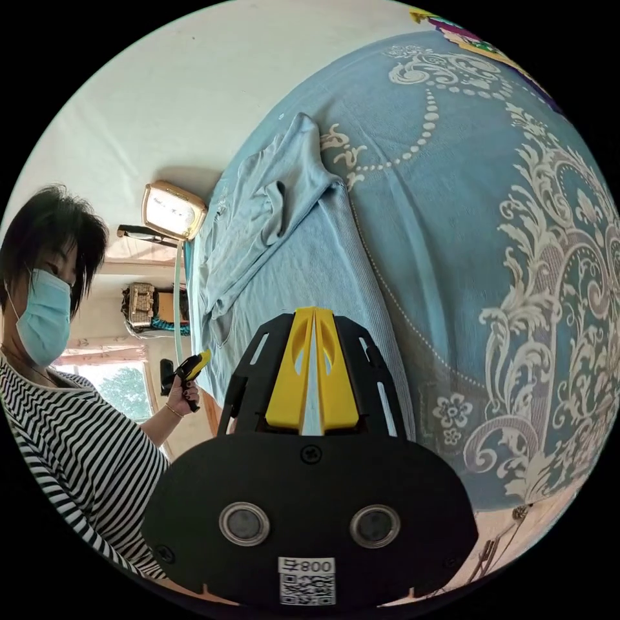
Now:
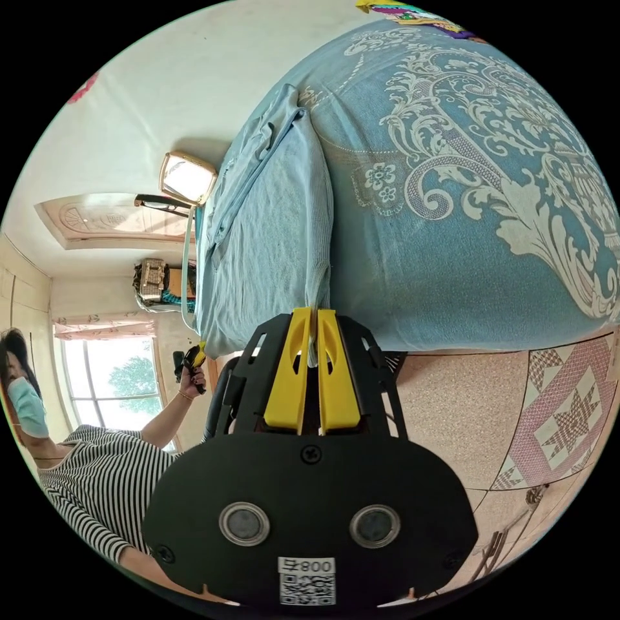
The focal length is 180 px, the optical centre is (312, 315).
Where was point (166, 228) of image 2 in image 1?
[153, 255]
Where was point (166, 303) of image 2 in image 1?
[157, 329]
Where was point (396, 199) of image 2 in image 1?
[455, 447]
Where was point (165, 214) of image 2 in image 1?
[151, 243]
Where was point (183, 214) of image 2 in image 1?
[171, 244]
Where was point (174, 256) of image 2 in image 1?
[163, 280]
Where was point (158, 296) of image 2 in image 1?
[148, 323]
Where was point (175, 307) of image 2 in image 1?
[167, 333]
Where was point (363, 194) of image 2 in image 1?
[427, 424]
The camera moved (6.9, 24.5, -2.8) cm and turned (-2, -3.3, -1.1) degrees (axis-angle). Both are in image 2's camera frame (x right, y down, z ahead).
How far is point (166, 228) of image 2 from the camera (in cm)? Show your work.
Same point in image 1: (153, 255)
Lens distortion: too large to triangulate
Estimated depth ~ 141.5 cm
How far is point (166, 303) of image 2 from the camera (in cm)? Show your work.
Same point in image 1: (157, 329)
Lens distortion: too large to triangulate
Estimated depth ~ 205.9 cm
